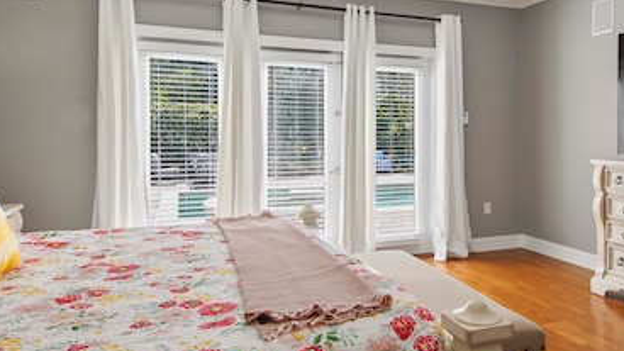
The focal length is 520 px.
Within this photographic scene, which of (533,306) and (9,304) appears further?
(533,306)

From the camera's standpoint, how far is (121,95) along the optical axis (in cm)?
382

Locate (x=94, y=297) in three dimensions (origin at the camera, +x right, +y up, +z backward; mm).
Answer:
(-652, -366, -1692)

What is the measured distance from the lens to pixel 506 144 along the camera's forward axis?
488 cm

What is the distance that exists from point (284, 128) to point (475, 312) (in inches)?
125

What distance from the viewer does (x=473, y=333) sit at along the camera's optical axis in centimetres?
128

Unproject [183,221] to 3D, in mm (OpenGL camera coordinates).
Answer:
(-964, -342, -4151)

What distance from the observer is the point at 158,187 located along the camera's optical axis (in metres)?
4.08

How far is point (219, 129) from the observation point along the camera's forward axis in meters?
4.04

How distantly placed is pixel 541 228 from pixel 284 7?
309 centimetres

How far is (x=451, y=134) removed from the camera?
4552mm

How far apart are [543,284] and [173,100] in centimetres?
313

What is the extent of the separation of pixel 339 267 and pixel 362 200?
2579 mm

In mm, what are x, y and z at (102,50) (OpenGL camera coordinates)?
(-1454, 892, -3774)

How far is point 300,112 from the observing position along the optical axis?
14.4 ft

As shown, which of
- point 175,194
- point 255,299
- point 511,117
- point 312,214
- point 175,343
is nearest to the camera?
point 175,343

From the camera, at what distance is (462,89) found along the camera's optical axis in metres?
4.62

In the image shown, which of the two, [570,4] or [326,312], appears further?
[570,4]

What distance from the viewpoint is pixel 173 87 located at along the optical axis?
13.3ft

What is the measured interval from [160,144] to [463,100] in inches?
106

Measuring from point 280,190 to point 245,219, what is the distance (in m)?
1.48

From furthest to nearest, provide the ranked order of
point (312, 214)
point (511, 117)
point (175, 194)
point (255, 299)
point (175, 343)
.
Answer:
point (511, 117) → point (175, 194) → point (312, 214) → point (255, 299) → point (175, 343)

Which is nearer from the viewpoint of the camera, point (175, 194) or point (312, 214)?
point (312, 214)
